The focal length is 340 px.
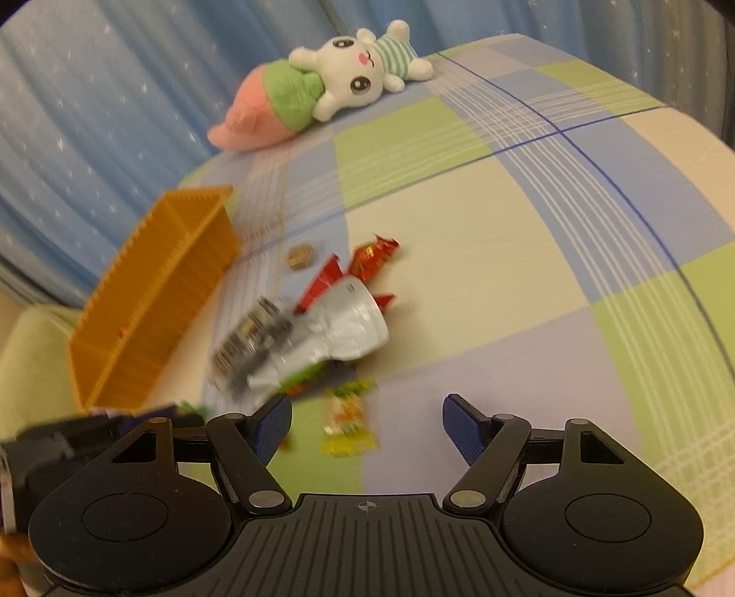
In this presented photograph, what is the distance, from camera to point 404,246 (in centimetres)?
25.1

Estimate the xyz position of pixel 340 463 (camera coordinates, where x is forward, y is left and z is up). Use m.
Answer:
(0.182, 0.015, -0.083)

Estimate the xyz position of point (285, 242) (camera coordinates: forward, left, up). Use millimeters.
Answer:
(320, 78, 72)

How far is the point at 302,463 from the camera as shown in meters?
0.192

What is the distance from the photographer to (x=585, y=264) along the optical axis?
179mm

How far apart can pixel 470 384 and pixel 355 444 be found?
0.231ft

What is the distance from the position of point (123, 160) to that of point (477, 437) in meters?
0.958

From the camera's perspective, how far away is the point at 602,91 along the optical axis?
0.823ft

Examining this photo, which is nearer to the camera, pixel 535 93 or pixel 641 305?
pixel 641 305

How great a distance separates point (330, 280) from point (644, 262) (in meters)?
0.204

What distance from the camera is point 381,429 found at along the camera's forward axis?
18.4cm

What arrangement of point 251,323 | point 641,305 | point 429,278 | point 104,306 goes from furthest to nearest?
point 104,306 → point 251,323 → point 429,278 → point 641,305

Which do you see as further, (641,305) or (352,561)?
(641,305)

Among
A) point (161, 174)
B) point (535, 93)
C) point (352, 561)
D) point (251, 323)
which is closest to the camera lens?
point (352, 561)

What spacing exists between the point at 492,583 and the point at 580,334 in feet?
0.528

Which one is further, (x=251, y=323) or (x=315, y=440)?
(x=251, y=323)

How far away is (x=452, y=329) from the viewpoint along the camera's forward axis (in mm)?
198

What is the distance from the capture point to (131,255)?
0.386m

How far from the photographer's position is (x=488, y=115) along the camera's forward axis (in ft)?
0.984

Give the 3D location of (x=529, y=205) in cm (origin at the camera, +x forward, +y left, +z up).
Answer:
(22.1, -11.9, 8.2)

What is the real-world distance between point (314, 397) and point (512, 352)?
12.3cm

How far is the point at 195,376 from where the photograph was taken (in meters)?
0.278

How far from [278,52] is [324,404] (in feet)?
2.492
